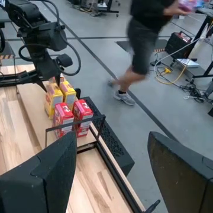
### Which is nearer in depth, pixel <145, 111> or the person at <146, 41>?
the person at <146, 41>

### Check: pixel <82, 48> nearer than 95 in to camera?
nope

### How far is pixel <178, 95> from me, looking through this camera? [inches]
around 112.4 in

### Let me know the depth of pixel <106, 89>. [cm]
around 255.8 cm

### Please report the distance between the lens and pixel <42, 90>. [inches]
around 33.7 in

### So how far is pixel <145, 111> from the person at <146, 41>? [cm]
around 94.1 cm

